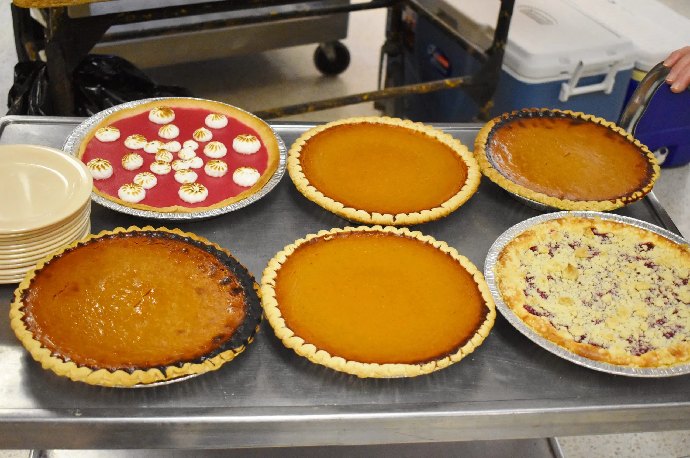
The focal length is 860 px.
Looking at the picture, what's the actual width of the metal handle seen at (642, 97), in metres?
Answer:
0.025
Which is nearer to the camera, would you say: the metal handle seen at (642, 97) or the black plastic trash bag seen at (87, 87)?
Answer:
metal handle
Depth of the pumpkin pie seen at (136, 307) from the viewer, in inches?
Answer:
37.3
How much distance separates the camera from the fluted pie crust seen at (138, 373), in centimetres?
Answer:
87.5
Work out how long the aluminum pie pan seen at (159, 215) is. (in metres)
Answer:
0.277
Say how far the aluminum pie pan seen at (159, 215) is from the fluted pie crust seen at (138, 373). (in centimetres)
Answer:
24.1
